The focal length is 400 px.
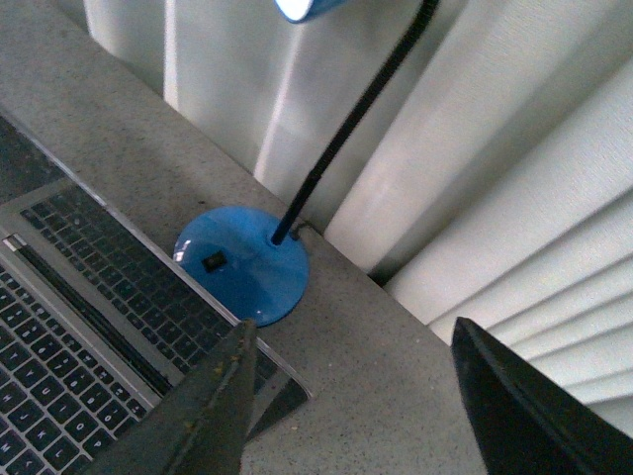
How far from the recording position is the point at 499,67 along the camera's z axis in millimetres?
254

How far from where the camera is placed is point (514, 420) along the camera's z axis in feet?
0.246

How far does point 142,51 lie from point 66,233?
0.271 m

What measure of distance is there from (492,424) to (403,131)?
280mm

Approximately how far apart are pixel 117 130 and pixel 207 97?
11.3 cm

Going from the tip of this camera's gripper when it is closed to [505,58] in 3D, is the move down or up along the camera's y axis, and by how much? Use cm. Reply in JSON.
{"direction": "up", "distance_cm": 13.9}

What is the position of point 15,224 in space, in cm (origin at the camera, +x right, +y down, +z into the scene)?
(-27.9, -1.7, 36.0)

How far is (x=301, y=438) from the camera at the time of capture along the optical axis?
34.2 centimetres

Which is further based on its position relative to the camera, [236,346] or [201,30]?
[201,30]

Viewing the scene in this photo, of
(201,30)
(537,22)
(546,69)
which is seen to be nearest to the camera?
(537,22)

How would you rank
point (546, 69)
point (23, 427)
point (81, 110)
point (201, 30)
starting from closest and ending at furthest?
point (546, 69) < point (23, 427) < point (201, 30) < point (81, 110)

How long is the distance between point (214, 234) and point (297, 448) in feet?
0.715

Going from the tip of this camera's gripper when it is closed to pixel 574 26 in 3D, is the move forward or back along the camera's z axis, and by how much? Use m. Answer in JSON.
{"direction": "forward", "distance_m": 0.129}

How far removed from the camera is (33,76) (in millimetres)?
462

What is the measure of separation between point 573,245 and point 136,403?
0.355 m

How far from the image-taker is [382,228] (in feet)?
1.345

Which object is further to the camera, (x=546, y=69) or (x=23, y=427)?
(x=23, y=427)

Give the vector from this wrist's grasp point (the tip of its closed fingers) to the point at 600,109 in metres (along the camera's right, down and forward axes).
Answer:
(0.168, -0.105, 0.141)

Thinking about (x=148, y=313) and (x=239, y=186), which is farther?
(x=239, y=186)

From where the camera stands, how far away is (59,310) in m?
0.328

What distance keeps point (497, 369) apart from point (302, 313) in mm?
339

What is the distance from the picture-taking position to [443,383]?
0.421m

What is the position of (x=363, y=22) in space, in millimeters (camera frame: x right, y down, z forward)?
(37, -176, 312)

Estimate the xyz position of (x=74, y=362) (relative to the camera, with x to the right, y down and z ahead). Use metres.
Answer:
(-0.193, 0.096, 0.311)

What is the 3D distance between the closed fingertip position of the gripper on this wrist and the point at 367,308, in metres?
0.349

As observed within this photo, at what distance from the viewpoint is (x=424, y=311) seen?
443mm

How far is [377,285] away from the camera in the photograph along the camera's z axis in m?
0.464
